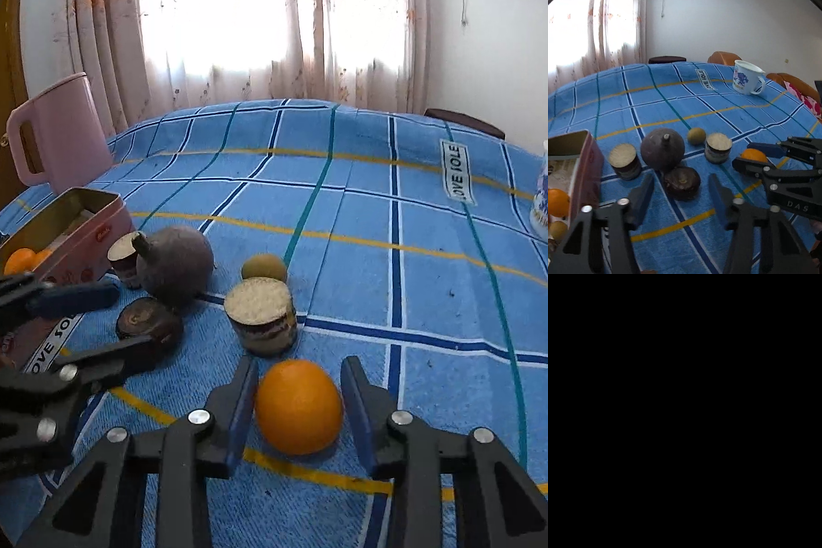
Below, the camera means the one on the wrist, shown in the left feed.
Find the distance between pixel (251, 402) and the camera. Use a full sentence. Relative to the camera, pixel (251, 402) sits at a depth of 0.095 m.
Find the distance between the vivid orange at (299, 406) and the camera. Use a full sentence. Relative to the camera, the vivid orange at (299, 406) sits at a depth of 0.092 m.
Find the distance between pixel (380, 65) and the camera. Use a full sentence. Relative to the camera, pixel (380, 65) sits at a depth of 1.428 m.
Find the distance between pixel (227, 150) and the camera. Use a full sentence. Relative to the camera, pixel (227, 150) sits at a depth of 0.364 m.
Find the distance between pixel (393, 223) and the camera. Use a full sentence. Relative to the camera, pixel (393, 223) sits at a depth of 0.213 m.
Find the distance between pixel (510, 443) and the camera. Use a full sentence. Relative to the camera, pixel (510, 443) sits at a depth of 0.079 m.
